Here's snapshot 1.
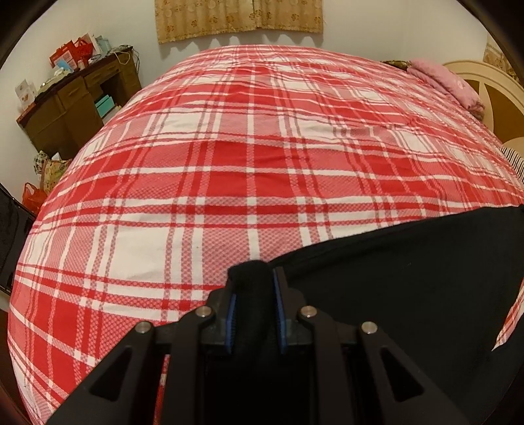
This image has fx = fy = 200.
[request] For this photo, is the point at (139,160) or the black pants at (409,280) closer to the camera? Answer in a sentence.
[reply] The black pants at (409,280) are the nearer one.
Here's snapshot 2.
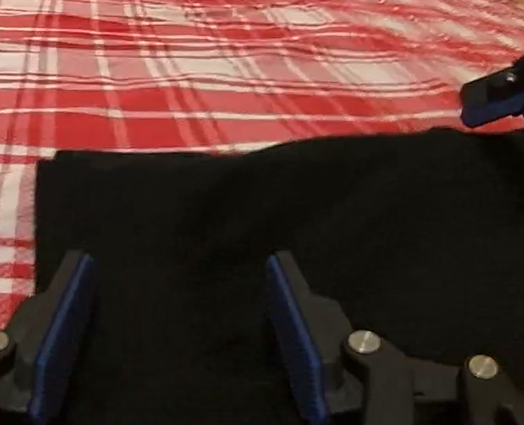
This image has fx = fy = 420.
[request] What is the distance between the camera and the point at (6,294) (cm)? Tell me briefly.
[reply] Maybe 11.7 cm.
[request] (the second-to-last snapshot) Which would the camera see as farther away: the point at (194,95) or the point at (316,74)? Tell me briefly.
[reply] the point at (316,74)
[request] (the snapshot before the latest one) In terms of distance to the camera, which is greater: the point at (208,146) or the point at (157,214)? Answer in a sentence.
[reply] It would be the point at (208,146).
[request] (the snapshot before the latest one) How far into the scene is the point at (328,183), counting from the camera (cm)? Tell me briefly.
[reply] About 15.7 cm from the camera.
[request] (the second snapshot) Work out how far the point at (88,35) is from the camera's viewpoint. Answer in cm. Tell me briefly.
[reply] 31.7 cm, roughly.
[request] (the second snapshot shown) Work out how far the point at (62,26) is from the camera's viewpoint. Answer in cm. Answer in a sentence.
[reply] It's about 32.2 cm away.
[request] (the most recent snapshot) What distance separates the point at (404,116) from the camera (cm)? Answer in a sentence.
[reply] The depth is 31.6 cm.
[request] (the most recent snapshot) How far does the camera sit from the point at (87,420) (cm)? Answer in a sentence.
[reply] It's 9.4 cm away.
